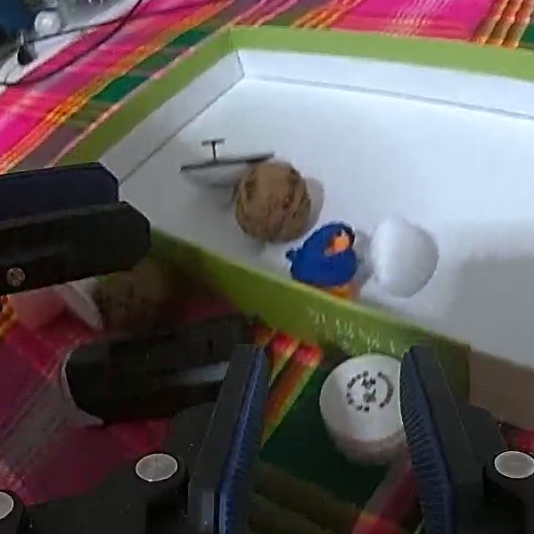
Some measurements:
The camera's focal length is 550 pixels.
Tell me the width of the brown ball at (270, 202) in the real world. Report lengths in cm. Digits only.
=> 2.9
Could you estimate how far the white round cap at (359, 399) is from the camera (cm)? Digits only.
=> 13.9
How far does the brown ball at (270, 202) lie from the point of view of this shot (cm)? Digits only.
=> 20.0
